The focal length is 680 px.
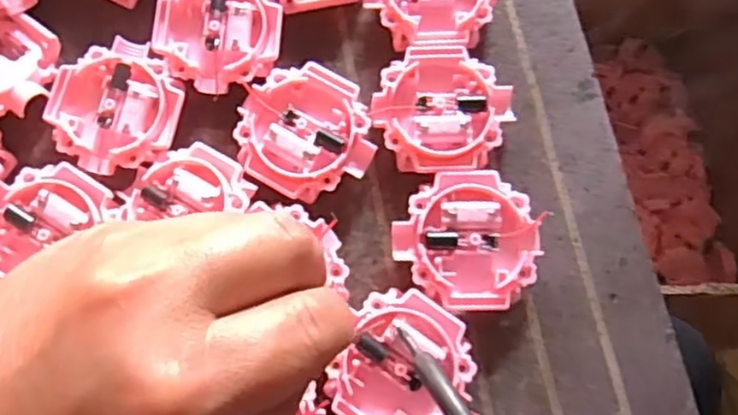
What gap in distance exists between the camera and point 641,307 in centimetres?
27.9

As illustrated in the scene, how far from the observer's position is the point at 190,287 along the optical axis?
0.16m

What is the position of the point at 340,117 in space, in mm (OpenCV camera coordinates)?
(-12, -37, 270)

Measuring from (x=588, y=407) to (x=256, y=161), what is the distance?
15.5 cm

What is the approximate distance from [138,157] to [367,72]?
0.334ft

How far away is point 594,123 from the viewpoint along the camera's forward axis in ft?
0.95

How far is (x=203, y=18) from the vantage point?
0.27 metres

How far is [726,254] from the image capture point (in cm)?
88.3

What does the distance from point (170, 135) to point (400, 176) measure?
95 millimetres

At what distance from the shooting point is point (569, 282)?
279mm

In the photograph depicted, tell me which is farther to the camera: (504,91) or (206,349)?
(504,91)

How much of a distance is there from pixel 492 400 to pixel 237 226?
0.449 ft

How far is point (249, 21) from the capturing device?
272mm

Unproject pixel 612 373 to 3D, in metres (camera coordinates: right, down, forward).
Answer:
(0.091, 0.061, 0.274)

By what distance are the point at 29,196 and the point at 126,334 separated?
12.9 centimetres

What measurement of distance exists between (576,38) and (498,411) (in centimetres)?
15.7

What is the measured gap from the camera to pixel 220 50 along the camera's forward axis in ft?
0.89

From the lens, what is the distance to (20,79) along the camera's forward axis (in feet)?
0.83

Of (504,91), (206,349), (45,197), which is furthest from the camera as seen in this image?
(504,91)

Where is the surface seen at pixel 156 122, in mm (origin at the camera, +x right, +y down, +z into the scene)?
(-86, -34, 263)

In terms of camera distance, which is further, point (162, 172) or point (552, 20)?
point (552, 20)

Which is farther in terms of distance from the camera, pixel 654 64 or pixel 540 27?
pixel 654 64

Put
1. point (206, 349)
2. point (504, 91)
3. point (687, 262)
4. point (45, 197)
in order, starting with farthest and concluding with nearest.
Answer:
point (687, 262), point (504, 91), point (45, 197), point (206, 349)
